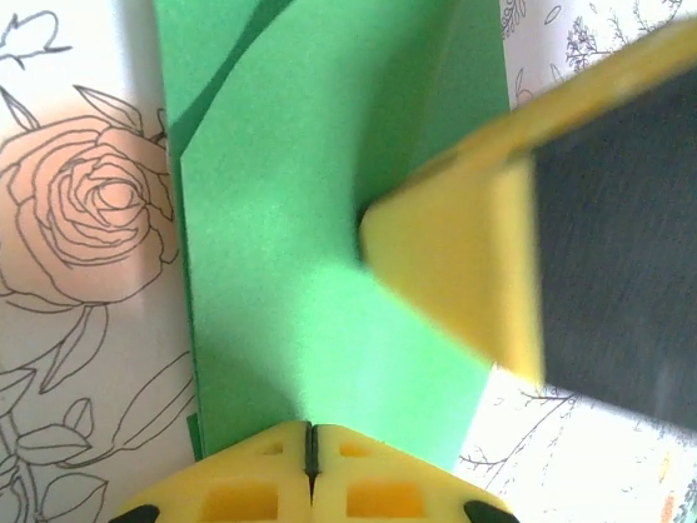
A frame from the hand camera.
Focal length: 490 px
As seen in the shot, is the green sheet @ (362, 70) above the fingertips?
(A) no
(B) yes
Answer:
B
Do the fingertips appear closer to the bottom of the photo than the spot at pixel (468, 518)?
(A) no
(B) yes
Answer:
A
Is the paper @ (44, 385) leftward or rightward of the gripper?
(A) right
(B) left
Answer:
B
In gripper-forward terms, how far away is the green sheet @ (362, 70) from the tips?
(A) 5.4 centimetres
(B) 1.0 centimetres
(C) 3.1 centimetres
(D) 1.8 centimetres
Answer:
C
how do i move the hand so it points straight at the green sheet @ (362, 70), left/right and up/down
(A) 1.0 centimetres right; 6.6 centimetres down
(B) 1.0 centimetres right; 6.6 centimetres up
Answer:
B
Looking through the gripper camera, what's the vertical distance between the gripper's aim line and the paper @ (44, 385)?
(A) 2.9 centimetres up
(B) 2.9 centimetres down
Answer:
A
